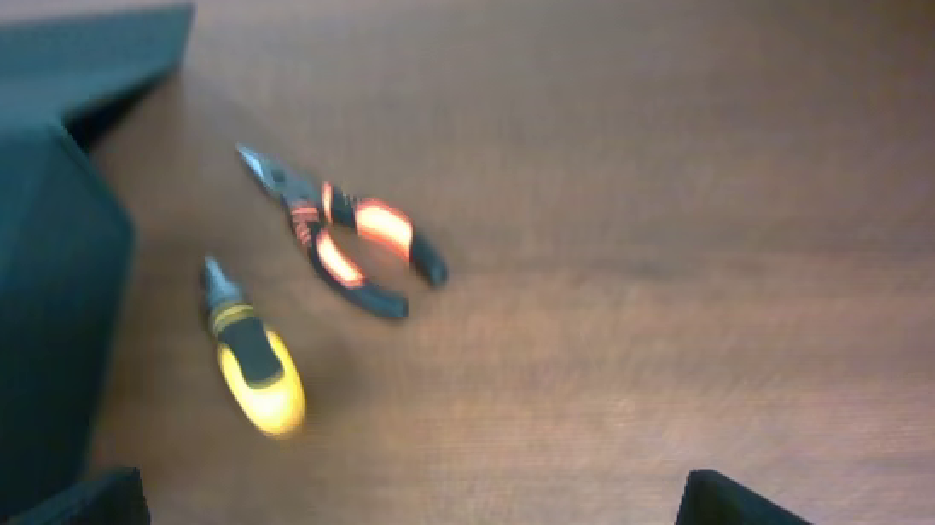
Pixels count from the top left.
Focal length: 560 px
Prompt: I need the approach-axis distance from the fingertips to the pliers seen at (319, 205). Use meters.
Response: 0.241 m

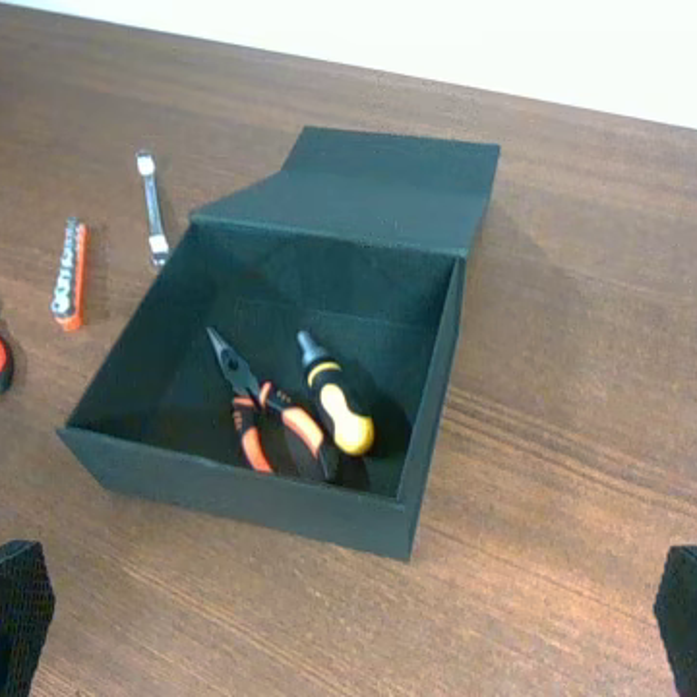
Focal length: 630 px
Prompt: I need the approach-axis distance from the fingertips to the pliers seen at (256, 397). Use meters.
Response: 0.306 m

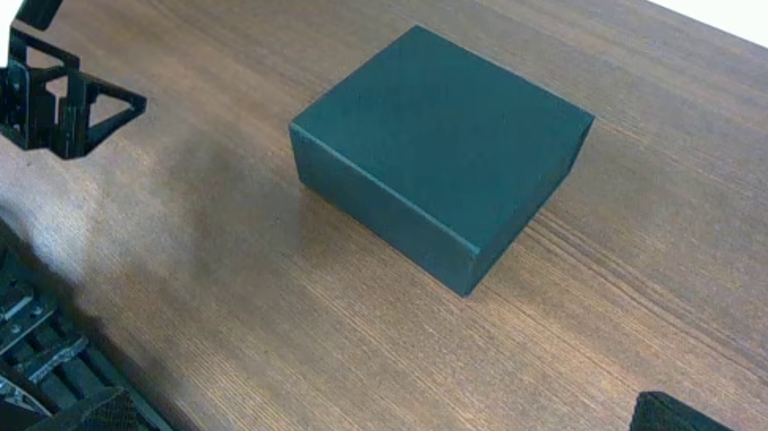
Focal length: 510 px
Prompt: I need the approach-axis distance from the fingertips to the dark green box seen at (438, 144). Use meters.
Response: 0.353 m

